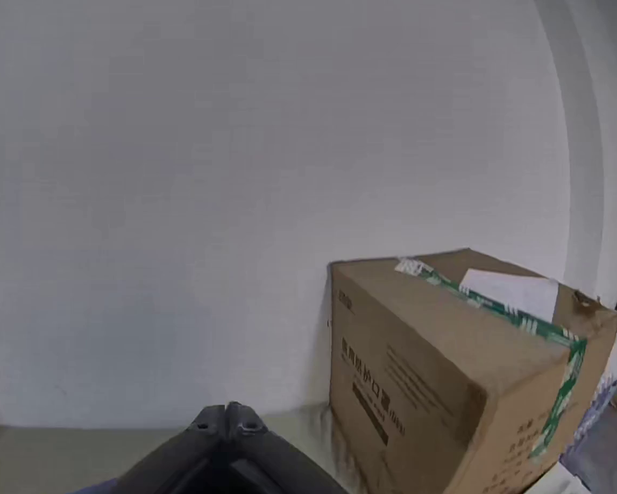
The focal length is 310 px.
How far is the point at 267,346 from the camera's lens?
869mm

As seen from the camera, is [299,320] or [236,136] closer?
[236,136]

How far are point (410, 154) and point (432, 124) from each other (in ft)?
0.449

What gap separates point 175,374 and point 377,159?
870mm

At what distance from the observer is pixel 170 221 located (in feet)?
2.371

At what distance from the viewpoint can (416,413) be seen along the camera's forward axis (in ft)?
1.549

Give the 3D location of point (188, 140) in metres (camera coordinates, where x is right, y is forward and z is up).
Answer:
(-0.286, 0.698, 0.276)

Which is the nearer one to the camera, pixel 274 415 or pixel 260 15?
pixel 260 15

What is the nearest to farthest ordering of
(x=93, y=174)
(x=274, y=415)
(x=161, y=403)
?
(x=93, y=174)
(x=161, y=403)
(x=274, y=415)

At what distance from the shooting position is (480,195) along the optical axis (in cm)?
98.5

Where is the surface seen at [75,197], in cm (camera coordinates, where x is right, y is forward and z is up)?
(-59.7, 63.1, 14.9)

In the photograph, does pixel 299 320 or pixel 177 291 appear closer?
pixel 177 291

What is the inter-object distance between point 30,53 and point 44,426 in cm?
129.3

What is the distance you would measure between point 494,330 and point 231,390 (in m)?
0.759

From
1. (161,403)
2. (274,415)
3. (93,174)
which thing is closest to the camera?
(93,174)

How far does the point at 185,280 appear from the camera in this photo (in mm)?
762

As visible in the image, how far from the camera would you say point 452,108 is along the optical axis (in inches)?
35.00

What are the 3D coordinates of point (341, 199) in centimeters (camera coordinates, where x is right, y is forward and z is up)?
(9.4, 84.6, 13.1)

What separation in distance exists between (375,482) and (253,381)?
1.579ft

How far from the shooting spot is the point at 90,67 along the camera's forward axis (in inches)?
22.66

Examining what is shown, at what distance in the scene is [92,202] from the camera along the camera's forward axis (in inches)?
25.53

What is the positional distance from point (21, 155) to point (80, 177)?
0.211 meters

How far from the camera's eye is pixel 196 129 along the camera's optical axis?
0.699m
